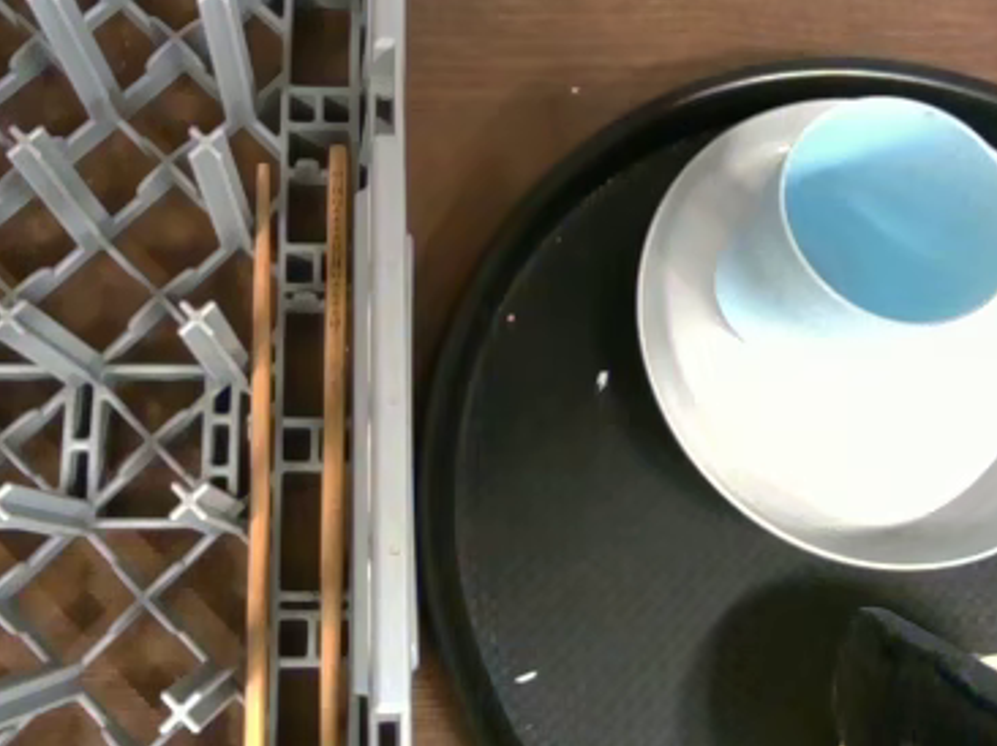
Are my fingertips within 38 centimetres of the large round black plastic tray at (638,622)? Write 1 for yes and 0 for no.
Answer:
1
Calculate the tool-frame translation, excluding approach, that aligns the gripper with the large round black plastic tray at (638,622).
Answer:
Go 83 millimetres right and 161 millimetres down.
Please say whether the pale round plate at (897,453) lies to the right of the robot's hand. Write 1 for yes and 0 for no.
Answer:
1
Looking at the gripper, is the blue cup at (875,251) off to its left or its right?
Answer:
I'm going with right.
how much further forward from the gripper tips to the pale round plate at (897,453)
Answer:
221 millimetres forward.
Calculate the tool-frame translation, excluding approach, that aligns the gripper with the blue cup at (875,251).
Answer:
It's 155 millimetres right and 28 millimetres down in the gripper's frame.
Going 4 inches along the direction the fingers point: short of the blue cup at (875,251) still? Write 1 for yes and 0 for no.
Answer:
1
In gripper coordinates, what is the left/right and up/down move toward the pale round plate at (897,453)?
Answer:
Move 190 millimetres right and 116 millimetres down.
